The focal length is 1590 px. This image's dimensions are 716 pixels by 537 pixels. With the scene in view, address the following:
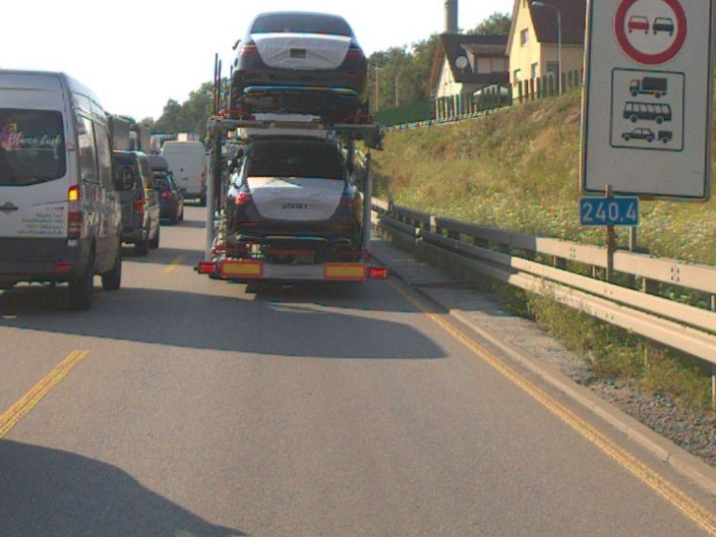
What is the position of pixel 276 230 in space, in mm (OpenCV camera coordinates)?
(-1051, -469, 20487)

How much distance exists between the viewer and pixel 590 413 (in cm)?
1078

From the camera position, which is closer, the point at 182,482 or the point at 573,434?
the point at 182,482

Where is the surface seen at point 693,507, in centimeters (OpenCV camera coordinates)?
(159, 108, 767)

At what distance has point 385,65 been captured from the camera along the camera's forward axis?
20.5m

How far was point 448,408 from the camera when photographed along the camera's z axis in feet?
36.0

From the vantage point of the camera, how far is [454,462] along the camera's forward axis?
8736 millimetres

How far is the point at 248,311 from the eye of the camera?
18865 millimetres

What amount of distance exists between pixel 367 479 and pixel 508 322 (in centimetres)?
935

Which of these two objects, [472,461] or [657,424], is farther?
[657,424]

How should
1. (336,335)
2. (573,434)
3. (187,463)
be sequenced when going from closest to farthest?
(187,463) < (573,434) < (336,335)

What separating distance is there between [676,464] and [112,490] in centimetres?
310

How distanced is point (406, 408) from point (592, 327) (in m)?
3.33

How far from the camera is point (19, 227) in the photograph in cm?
1696

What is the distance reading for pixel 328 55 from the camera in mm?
20437

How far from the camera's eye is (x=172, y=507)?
24.9 ft

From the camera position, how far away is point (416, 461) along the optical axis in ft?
28.8

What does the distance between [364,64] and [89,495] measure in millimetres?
13211

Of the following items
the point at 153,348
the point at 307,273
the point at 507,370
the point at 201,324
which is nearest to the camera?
the point at 507,370

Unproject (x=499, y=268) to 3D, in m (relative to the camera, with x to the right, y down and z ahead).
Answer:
(1.72, 0.00, 19.47)

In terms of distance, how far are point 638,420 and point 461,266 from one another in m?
16.4

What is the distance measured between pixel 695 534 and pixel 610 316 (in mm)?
6283

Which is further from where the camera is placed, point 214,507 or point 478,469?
point 478,469
